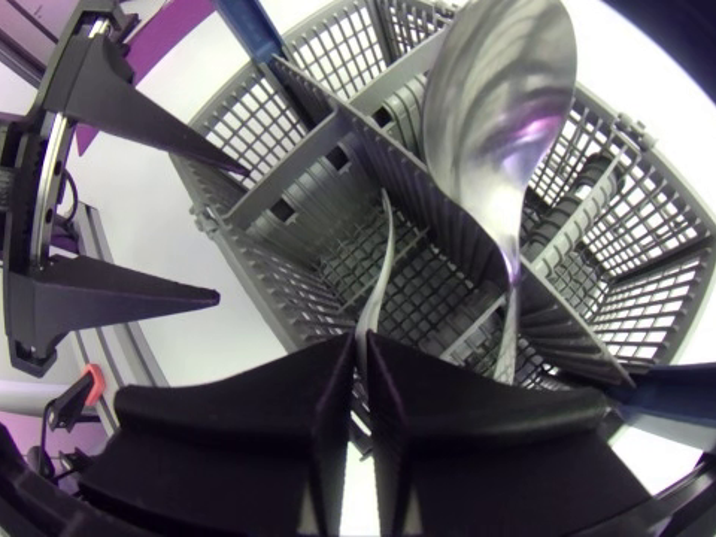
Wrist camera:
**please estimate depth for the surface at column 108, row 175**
approx. 35.3 cm

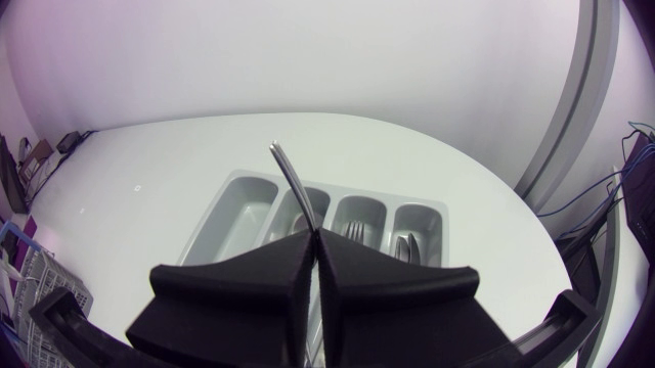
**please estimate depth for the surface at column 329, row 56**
approx. 43.4 cm

